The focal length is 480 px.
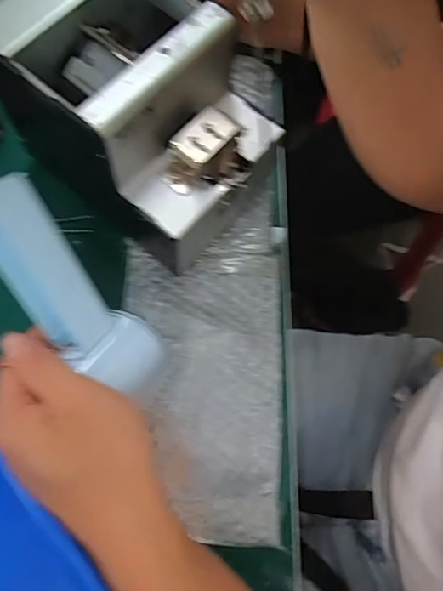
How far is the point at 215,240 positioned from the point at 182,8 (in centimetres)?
17.6

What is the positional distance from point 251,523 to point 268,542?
1.7 cm

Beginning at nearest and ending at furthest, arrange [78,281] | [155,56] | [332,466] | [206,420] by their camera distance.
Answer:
[78,281]
[155,56]
[206,420]
[332,466]

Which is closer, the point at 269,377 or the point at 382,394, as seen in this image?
the point at 269,377

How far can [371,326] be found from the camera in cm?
113.7

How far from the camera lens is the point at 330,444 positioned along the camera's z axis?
1.650 ft

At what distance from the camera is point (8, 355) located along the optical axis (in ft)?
0.842

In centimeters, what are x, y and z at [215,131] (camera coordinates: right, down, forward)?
(-0.4, -11.4, 32.8)

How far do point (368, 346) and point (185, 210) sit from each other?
12.46 inches

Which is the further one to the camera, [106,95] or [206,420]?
[206,420]

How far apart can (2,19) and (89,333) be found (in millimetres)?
209

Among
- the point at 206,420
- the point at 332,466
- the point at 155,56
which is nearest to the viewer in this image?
the point at 155,56

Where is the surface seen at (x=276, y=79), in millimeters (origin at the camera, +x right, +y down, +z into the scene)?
(54, -213, 467)

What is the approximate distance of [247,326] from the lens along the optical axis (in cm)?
38.6

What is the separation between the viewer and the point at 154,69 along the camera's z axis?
28.7cm

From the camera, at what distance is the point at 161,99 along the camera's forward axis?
0.300 m

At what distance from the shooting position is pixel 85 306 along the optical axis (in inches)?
10.31

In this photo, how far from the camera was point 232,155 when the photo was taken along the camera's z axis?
34.2cm

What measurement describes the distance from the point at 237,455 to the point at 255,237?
0.178m

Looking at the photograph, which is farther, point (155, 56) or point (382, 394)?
point (382, 394)

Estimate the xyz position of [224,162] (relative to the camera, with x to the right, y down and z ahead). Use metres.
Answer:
(0.002, -0.096, 0.344)

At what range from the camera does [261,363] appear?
371 mm

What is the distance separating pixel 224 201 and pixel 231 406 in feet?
0.502
